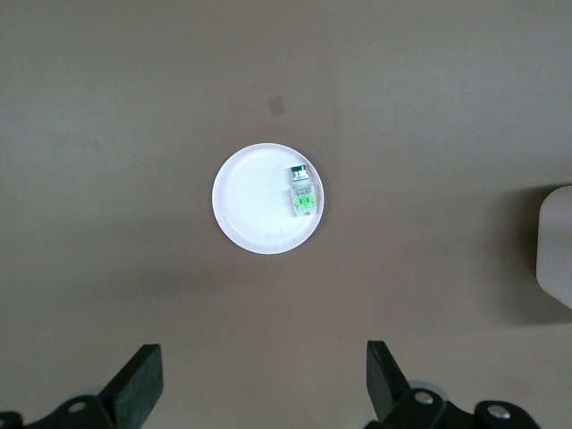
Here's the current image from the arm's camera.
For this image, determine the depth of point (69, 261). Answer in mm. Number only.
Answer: 609
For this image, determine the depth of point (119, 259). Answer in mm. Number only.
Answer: 609
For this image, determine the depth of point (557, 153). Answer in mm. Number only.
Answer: 578
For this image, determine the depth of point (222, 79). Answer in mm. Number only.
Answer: 557
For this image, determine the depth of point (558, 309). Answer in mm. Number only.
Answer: 629
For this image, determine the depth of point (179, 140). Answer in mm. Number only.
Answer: 574
